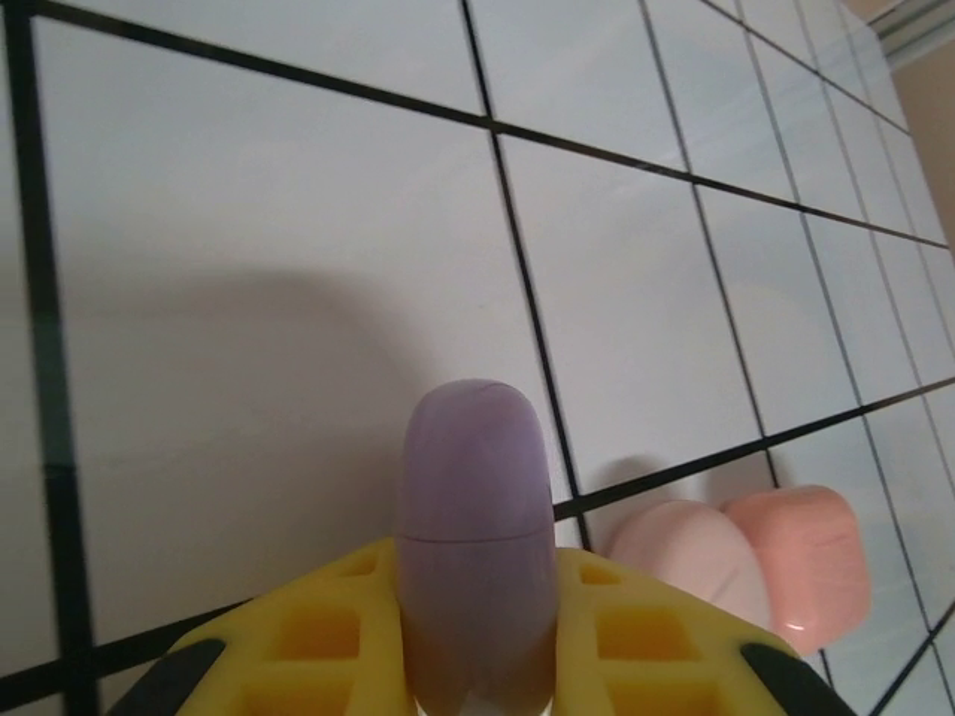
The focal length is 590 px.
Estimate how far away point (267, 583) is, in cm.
9.3
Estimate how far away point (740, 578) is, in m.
0.139
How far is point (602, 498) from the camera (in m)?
0.146
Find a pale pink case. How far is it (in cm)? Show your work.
Location: (800, 530)
Opposite edges: (780, 489), (840, 636)
Size in pixels = √((840 - 780)² + (636 - 489)²) = 159 px
Actual size ≈ 4.4 cm
Depth = focal length · actual size / size in pixels = 590 · 4.4 / 159 = 16.3 cm
